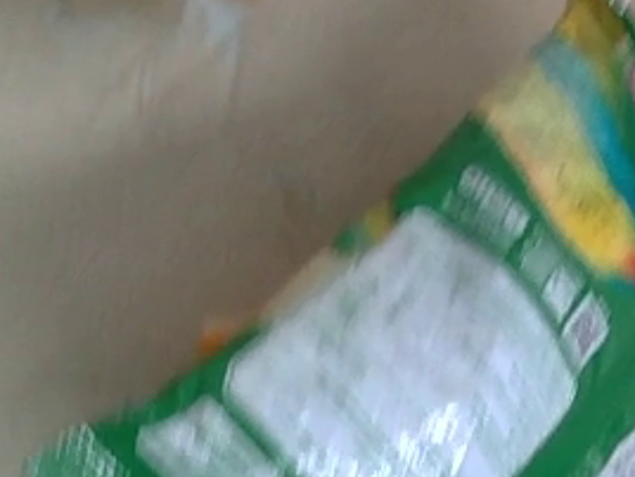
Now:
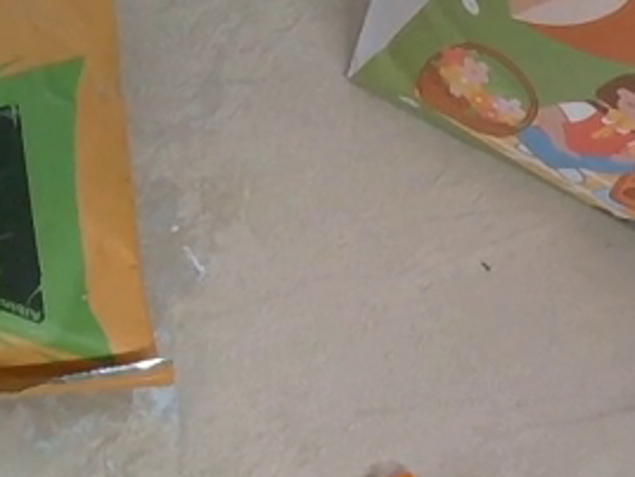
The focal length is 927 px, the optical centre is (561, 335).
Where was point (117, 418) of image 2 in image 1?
[162, 31]
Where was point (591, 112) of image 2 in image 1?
out of view
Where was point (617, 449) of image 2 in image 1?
out of view
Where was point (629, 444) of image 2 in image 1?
out of view
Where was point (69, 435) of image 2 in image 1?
[100, 32]
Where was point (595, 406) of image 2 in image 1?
out of view
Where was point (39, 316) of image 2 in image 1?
out of view
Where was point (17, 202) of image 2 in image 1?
out of view
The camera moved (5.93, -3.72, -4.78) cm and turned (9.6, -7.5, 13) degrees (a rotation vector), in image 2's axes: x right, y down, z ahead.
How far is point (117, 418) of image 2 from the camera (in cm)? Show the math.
In image 1: (162, 31)
Lens distortion: small
Corrected for the turn = (162, 31) rotated by (-9.6, 7.5, -13) degrees = (272, 280)
Shift in x = 272 − 117 = 155 px
Pixels from centre = 272 − 561 = -289 px
Depth = (focal length × move right − pixels from centre × move ahead) ÷ shift = (927 × 5.93 − (-289) × (-4.78)) ÷ 155 = (5497.11 − 1381.42) ÷ 155 = 4115.69 ÷ 155 = 26.6 cm
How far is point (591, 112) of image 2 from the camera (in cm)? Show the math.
In image 1: out of view, so can't triangulate
Depth ≈ 30.8 cm
